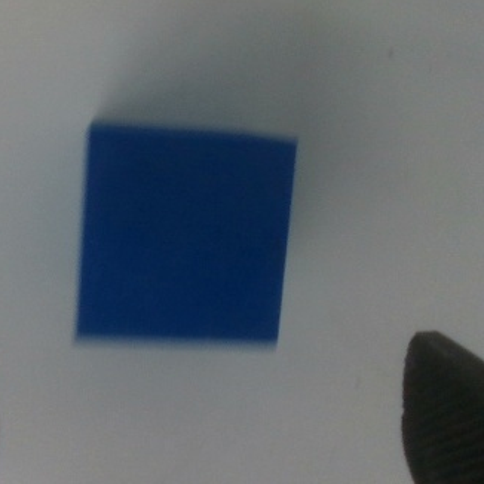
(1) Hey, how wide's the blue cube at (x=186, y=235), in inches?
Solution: roughly 1.9 in
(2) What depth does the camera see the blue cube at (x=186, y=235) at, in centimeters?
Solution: Estimated at 15.9 cm.
